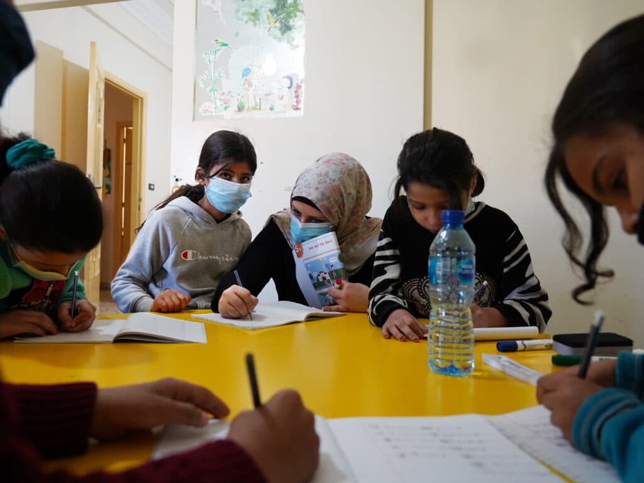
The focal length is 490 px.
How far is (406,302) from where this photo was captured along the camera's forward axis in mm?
1287

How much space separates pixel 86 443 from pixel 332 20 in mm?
2131

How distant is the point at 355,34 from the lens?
218 cm

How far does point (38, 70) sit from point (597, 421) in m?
3.87

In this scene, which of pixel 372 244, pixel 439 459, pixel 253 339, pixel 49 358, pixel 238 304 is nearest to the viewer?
pixel 439 459

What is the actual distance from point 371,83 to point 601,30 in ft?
3.05

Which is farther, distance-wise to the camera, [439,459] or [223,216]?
[223,216]

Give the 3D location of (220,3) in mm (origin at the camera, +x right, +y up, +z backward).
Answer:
(-484, 1135, -2314)

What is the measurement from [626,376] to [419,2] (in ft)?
6.30

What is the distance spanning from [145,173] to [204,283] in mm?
3605

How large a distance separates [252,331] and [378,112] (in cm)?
139

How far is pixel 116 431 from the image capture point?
483 millimetres

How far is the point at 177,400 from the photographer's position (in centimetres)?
53

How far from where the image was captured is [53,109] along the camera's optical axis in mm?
3547

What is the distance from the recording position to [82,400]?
1.57 feet

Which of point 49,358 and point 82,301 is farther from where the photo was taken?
point 82,301

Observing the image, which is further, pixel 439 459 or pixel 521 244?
pixel 521 244

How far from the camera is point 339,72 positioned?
2.21 m

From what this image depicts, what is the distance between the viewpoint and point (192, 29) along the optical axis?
235cm

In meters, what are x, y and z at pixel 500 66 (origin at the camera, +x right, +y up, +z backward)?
(0.74, 0.72, -2.00)

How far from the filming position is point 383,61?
2.15 metres

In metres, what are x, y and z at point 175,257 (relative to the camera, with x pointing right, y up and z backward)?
(-0.51, -0.06, -1.68)

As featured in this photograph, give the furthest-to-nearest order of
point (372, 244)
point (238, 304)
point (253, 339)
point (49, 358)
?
point (372, 244)
point (238, 304)
point (253, 339)
point (49, 358)
